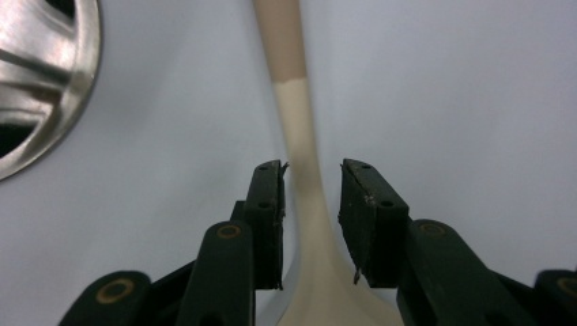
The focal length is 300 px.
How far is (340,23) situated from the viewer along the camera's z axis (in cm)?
13.7

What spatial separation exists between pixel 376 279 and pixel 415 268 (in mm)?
15

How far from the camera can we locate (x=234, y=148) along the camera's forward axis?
0.14m

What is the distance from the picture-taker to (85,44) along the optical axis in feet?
0.43

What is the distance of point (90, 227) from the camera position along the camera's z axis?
0.451ft

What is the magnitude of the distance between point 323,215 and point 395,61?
0.08m

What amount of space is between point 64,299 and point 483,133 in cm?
21.5

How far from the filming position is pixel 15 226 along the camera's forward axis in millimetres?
136

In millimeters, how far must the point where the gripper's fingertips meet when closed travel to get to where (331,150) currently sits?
31

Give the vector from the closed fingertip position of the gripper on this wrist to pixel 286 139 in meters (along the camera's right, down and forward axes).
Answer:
(-0.010, -0.018, 0.021)

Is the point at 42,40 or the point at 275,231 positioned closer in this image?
the point at 275,231

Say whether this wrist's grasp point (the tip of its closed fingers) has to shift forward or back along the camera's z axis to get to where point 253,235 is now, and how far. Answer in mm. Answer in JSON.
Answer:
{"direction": "back", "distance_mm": 40}

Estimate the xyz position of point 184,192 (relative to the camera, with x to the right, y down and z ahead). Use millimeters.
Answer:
(-49, 14, 138)

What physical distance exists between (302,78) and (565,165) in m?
0.14

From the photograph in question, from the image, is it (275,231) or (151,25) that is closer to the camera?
(275,231)

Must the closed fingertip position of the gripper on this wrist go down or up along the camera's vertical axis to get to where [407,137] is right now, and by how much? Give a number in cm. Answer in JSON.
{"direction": "up", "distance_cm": 2.0}

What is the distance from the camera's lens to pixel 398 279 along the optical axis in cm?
7.3

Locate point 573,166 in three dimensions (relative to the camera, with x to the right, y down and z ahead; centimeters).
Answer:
(14.0, 0.1, 14.4)

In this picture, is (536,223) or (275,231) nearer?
(275,231)

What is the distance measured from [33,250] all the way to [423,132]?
0.631 ft

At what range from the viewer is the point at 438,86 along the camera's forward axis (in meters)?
0.14

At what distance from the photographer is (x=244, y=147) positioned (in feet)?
0.45

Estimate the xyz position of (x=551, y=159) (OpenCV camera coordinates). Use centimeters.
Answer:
(12.9, -0.2, 14.3)

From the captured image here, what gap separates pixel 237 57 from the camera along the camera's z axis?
13.6 centimetres

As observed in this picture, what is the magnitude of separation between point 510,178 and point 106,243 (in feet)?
0.65
